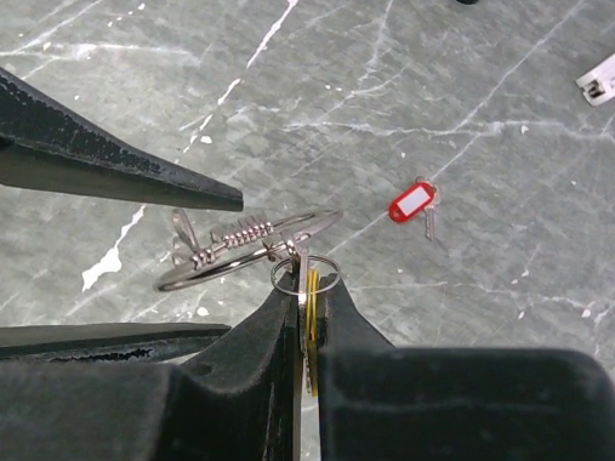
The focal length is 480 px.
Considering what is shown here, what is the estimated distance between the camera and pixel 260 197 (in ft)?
1.33

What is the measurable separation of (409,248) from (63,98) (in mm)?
313

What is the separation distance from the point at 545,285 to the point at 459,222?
108mm

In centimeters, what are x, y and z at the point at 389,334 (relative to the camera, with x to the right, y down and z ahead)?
(7.2, 9.0, 41.1)

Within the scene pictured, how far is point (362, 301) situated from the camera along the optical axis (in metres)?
0.41

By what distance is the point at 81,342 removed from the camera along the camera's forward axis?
111 millimetres

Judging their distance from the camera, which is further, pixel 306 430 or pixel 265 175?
pixel 265 175

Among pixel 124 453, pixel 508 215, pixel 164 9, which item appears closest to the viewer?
pixel 124 453

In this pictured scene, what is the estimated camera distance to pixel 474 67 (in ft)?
1.55

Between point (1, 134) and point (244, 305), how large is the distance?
0.990 ft

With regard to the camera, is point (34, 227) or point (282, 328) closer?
point (282, 328)

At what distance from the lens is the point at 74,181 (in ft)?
0.39

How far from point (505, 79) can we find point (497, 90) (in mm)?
16

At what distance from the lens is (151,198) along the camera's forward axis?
134mm

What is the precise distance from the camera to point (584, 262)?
0.47 meters

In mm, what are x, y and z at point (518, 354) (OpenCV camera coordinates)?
(15, 9, 33)

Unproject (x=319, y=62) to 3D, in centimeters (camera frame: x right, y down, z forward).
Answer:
(1.2, -15.5, 43.8)

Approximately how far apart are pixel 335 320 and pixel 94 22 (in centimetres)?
40.1

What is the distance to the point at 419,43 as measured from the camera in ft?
1.52

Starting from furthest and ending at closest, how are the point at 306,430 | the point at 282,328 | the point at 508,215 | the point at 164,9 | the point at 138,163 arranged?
the point at 508,215
the point at 164,9
the point at 138,163
the point at 282,328
the point at 306,430

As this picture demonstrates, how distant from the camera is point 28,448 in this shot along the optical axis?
32mm

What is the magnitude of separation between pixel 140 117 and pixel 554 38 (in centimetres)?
43.8

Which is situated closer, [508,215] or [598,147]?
[508,215]
